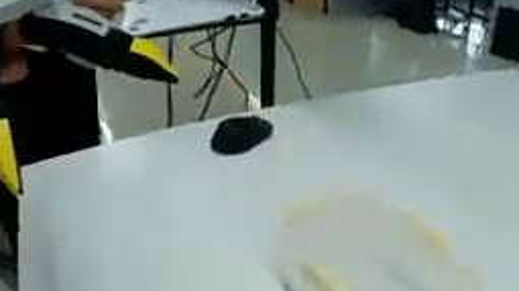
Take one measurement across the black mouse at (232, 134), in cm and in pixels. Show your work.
Real size ≈ 9.1 cm
Edges: (210, 134), (271, 134)
Size in pixels = 271 - 210 = 61 px
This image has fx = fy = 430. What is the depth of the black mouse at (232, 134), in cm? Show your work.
Distance = focal length * real size / size in pixels = 430 * 9.1 / 61 = 64.1 cm
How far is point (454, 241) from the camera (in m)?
0.462
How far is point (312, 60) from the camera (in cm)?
348.0
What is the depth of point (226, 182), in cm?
54.8
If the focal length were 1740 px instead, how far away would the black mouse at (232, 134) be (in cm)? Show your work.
Distance = focal length * real size / size in pixels = 1740 * 9.1 / 61 = 259.6 cm
